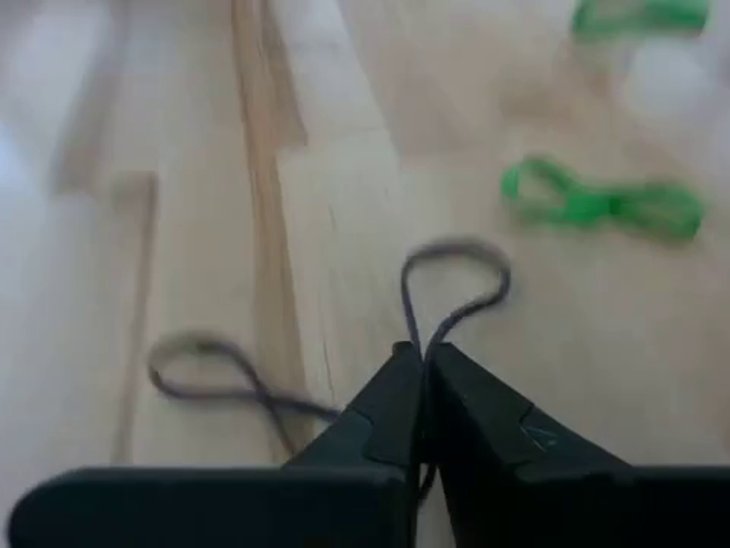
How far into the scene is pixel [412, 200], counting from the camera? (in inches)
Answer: Somewhere near 6 in.
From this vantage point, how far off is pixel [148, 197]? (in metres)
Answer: That's 0.18 m.
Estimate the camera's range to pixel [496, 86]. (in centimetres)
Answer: That's 20 cm.
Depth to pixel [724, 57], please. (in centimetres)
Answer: 20 cm.
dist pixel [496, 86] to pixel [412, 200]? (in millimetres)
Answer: Close to 79 mm.
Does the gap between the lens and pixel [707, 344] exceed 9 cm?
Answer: Yes
